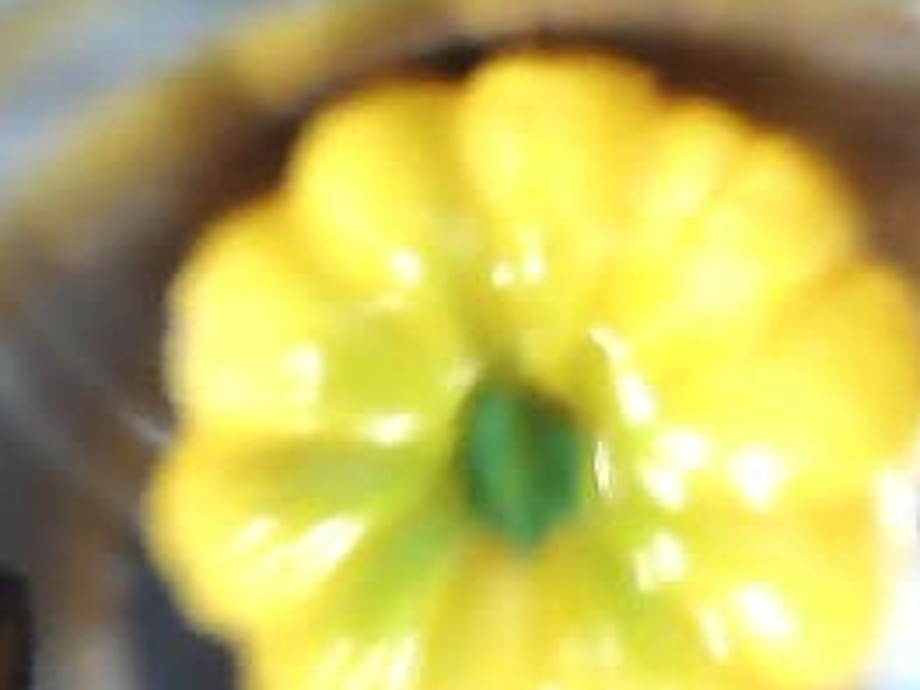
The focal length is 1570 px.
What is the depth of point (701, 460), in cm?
14.1
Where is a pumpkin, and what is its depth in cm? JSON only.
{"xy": [536, 436], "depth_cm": 14.0}
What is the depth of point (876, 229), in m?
0.151
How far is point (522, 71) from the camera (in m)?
0.145
